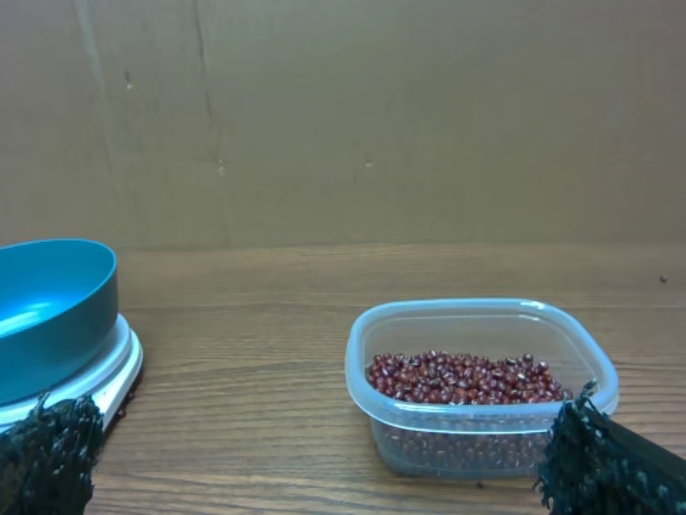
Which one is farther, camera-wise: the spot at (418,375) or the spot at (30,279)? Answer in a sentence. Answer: The spot at (30,279) is further away.
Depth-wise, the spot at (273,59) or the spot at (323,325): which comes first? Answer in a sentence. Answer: The spot at (323,325) sits closer.
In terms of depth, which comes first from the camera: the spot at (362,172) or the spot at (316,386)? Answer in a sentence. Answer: It looks like the spot at (316,386) is nearer.
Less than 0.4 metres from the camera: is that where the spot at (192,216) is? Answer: Nope.
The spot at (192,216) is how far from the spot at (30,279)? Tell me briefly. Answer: Looks like 0.243 metres.
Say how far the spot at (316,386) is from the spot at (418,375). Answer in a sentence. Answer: It's about 0.096 metres.
